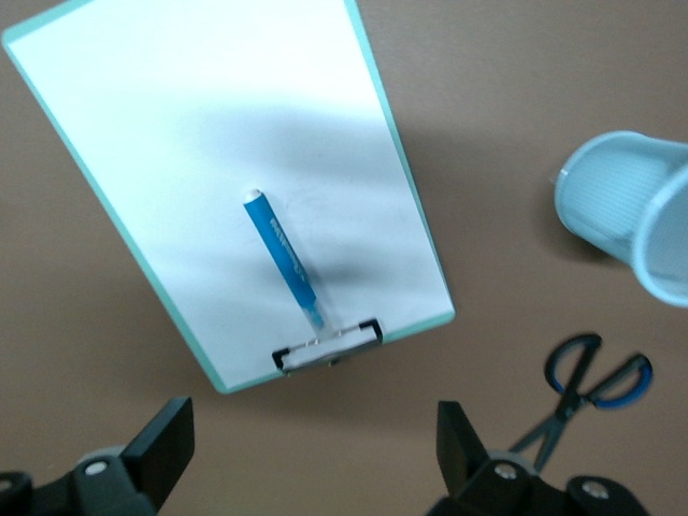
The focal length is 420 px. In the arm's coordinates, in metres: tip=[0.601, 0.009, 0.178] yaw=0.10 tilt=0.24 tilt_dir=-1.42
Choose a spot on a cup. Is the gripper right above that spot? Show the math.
Cup: pixel (621, 185)
Where the gripper would land: (327, 257)
Error right in the picture ≈ 0.177 m
Error up in the picture ≈ 0.068 m
Picture right, in the arm's axes = (cos(yaw), sin(yaw)) = (cos(0.10), sin(0.10)) = (0.995, 0.100)
Picture up, in the arm's axes = (-sin(yaw), cos(yaw)) = (-0.100, 0.995)
Move = error right · picture right + error up · picture up = 0.177 · (0.995, 0.100) + 0.068 · (-0.100, 0.995) = (0.169, 0.085) m
New position = tip + move = (0.601, 0.009) + (0.169, 0.085) = (0.770, 0.094) m
Distance to move = √(0.169² + 0.085²) = 0.189 m
Lined up (within 0.02 m)? 0.189 ≥ 0.02, so no
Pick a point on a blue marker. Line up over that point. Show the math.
Blue marker: pixel (256, 204)
Where the gripper would land: (327, 257)
Error right in the picture ≈ -0.050 m
Error up in the picture ≈ 0.046 m
Picture right, in the arm's axes = (cos(yaw), sin(yaw)) = (cos(0.10), sin(0.10)) = (0.995, 0.100)
Picture up, in the arm's axes = (-sin(yaw), cos(yaw)) = (-0.100, 0.995)
Move = error right · picture right + error up · picture up = -0.050 · (0.995, 0.100) + 0.046 · (-0.100, 0.995) = (-0.054, 0.041) m
New position = tip + move = (0.601, 0.009) + (-0.054, 0.041) = (0.547, 0.050) m
Distance to move = √((-0.054)² + 0.041²) = 0.068 m
Lined up to begin with (within 0.02 m)? 0.068 ≥ 0.02, so no
